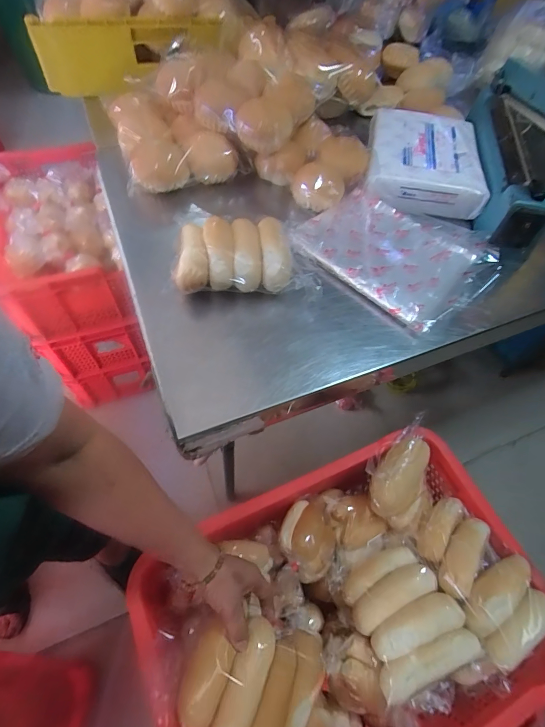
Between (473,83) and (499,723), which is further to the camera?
(473,83)

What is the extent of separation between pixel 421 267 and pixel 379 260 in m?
0.06

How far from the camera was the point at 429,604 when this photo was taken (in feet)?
1.60

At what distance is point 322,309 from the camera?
0.51m

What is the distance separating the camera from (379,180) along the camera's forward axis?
60.5 cm

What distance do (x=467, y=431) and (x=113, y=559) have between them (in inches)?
44.70

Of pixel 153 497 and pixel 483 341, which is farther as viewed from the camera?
pixel 483 341

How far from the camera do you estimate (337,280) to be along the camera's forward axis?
53.8cm

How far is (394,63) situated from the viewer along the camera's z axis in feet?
3.00

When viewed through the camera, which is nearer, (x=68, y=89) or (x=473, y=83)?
(x=68, y=89)

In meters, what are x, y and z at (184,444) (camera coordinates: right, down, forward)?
(-0.097, 0.089, 0.403)

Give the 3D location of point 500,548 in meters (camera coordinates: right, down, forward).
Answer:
(0.339, 0.276, 0.547)

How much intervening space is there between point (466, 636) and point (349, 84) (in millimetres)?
912

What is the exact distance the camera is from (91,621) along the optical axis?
0.88 m

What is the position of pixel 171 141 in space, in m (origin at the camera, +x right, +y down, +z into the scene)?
(-0.167, -0.369, 0.610)

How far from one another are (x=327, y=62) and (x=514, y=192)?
45.2cm

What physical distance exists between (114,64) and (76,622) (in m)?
1.25

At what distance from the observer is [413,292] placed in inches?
20.33

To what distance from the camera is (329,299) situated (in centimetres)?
52.0

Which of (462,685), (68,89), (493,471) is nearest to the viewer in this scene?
(462,685)

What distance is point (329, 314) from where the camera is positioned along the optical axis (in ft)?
1.67

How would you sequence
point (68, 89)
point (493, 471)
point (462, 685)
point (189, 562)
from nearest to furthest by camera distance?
point (189, 562)
point (462, 685)
point (68, 89)
point (493, 471)

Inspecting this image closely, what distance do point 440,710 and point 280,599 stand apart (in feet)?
0.79
